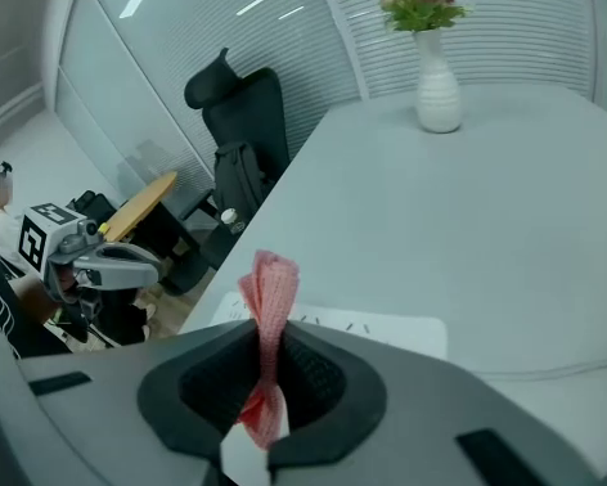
**Compute the depth of the cloth in camera coordinates. I need it in millimeters. A rough figure will do.**
94 mm

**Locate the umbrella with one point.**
Not found

